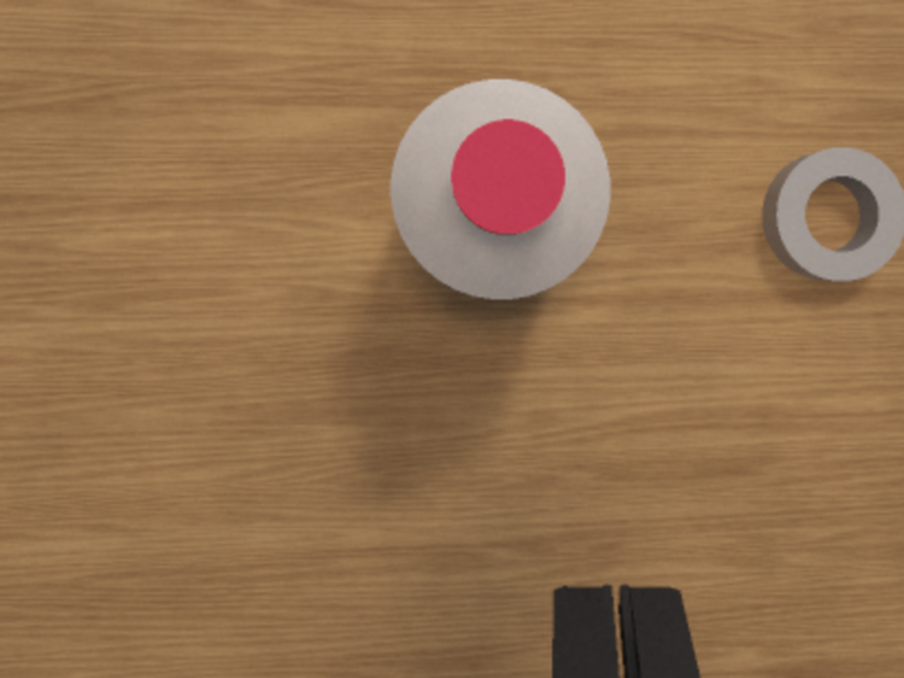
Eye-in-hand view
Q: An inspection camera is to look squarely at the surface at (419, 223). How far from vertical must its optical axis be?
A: about 55 deg
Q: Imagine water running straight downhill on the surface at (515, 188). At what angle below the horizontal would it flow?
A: about 0 deg
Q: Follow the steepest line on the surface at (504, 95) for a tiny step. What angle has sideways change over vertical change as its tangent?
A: about 35 deg
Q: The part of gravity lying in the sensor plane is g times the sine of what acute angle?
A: about 5 deg
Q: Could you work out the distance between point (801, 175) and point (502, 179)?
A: about 18.8 centimeters
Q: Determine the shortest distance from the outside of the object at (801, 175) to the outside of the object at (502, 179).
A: about 8.4 centimeters
